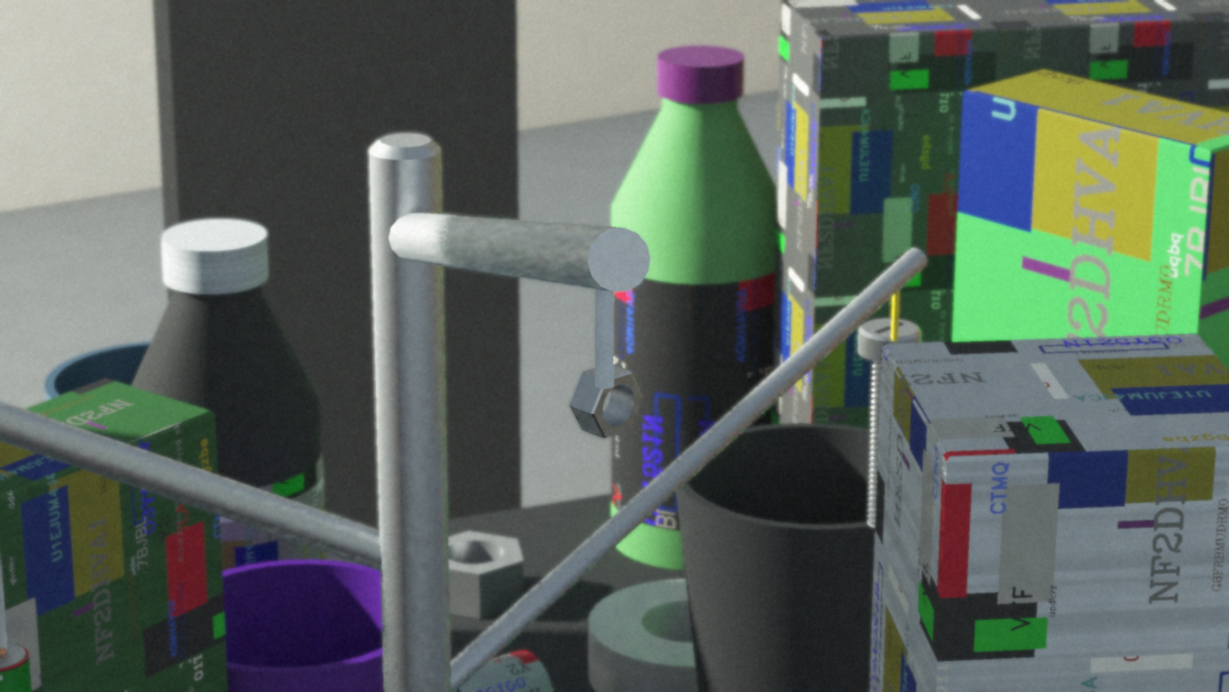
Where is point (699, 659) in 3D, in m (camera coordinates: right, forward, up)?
(0.024, 0.855, -0.090)

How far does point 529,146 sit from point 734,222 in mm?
3514

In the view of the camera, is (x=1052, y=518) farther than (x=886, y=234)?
No

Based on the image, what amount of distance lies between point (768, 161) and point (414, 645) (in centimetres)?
384.9

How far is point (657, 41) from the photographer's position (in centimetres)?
467.5

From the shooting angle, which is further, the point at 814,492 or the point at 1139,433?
the point at 814,492

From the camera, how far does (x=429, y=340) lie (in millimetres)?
587

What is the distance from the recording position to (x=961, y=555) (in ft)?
1.940

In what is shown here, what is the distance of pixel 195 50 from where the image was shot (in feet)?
7.319

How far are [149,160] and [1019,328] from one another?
3.477 metres

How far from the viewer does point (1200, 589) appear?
599mm

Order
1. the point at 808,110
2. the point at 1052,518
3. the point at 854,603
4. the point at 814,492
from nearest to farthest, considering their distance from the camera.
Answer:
the point at 1052,518 → the point at 854,603 → the point at 814,492 → the point at 808,110

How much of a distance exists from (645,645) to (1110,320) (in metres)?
0.184

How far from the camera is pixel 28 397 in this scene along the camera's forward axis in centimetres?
349.2

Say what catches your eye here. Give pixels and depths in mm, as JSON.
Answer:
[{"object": "nut", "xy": [484, 574], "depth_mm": 1002}]

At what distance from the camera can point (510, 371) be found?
242.3cm

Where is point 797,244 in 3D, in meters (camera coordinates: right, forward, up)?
(0.061, 0.984, 0.034)

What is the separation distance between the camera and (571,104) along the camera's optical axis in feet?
15.179
